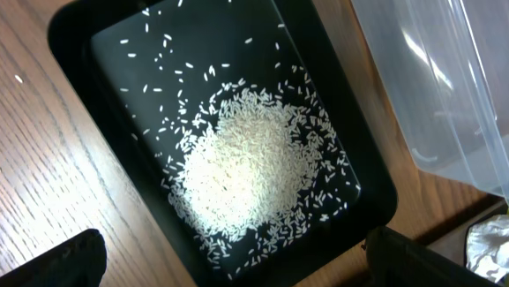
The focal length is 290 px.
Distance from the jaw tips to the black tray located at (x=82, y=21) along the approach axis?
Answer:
6.1 in
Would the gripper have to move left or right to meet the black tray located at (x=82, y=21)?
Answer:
left
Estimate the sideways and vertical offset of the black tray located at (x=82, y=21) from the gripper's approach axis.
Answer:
4.4 in left, 2.3 in up
